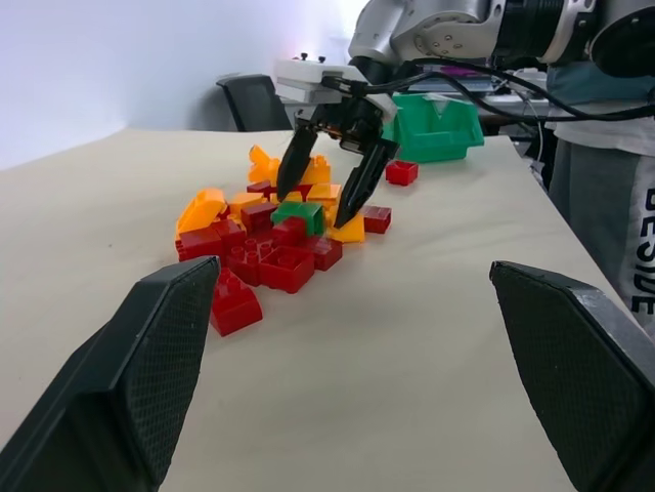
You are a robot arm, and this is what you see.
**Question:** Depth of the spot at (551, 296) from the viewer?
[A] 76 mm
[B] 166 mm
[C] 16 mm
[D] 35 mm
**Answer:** [A] 76 mm

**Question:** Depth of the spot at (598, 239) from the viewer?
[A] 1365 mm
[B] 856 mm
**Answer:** [B] 856 mm

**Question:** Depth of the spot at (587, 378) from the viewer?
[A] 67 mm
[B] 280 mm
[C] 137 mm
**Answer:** [A] 67 mm

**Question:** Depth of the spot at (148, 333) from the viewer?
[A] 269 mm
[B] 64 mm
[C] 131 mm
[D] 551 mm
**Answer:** [B] 64 mm

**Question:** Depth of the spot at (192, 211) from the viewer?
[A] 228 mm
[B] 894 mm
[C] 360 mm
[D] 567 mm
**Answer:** [C] 360 mm

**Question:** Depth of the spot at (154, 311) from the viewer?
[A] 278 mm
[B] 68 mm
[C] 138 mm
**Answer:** [B] 68 mm

